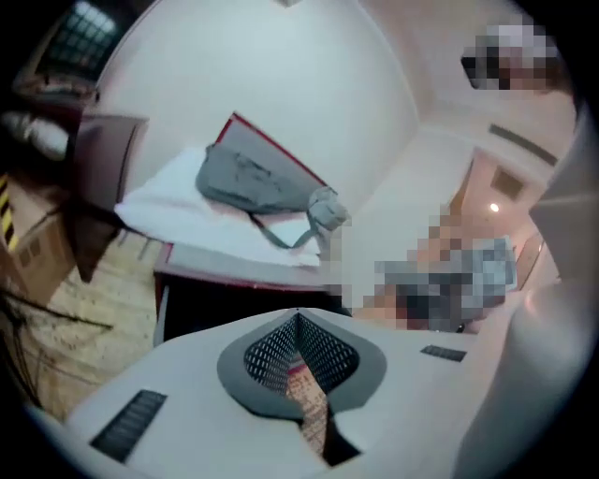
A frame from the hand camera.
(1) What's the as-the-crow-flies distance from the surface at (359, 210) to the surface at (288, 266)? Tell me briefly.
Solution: Roughly 110.6cm.
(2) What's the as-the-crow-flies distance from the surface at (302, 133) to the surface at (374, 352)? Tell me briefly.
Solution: Roughly 95.4cm.
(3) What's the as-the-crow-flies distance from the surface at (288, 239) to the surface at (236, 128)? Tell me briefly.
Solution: Roughly 61.2cm.
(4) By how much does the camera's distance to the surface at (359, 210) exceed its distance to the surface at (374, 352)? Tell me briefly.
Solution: Roughly 131.4cm.
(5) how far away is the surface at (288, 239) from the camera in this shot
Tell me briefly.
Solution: About 60.8cm from the camera.
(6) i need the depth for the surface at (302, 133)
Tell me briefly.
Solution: Somewhere near 72.6cm.
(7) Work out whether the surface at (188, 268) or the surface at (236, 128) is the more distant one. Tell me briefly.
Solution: The surface at (236, 128) lies farther out.
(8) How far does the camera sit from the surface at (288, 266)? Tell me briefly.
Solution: About 61.1cm from the camera.
